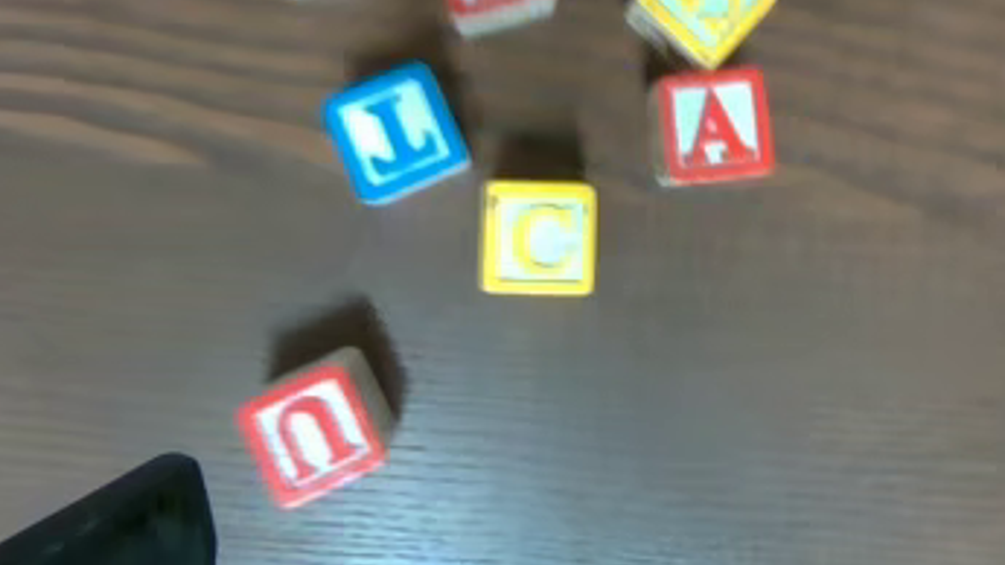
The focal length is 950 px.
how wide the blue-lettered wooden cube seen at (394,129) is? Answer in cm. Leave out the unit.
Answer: 3.0
